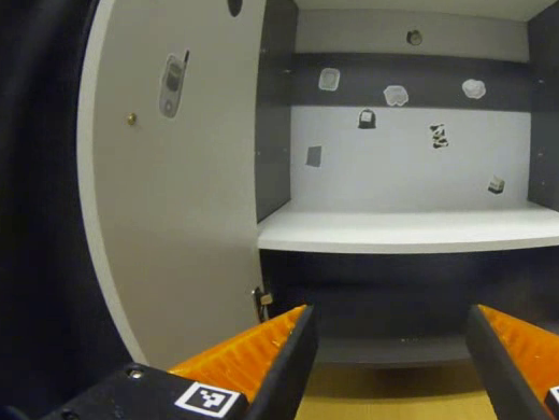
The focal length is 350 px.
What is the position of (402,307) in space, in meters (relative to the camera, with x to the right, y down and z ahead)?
(0.207, 0.205, 0.569)

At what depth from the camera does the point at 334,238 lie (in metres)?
0.432

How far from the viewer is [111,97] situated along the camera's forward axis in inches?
6.87

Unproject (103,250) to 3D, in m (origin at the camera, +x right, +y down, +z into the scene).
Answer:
(-0.105, 0.030, 0.183)

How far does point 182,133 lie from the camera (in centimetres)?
25.8

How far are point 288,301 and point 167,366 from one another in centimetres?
41.5

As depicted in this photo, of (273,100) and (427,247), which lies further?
(273,100)

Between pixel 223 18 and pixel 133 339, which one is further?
pixel 223 18

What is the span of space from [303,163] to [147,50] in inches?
20.08

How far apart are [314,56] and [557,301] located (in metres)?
0.690

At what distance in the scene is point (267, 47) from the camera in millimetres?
468

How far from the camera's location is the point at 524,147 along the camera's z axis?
56.0 cm

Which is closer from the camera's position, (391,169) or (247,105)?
(247,105)

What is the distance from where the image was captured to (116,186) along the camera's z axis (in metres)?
0.192

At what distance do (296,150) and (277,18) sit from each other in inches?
11.51

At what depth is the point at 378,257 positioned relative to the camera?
0.654 meters

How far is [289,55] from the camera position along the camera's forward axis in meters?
0.602

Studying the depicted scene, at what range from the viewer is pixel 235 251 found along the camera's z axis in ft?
1.217

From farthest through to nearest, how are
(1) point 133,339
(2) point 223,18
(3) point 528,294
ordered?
(3) point 528,294 → (2) point 223,18 → (1) point 133,339

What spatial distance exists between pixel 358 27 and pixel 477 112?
0.317 metres

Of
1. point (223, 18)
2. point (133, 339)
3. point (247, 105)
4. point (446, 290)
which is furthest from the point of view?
point (446, 290)

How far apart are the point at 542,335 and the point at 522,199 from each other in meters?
0.647

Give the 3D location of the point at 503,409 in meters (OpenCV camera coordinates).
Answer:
(0.062, 0.078, 0.076)
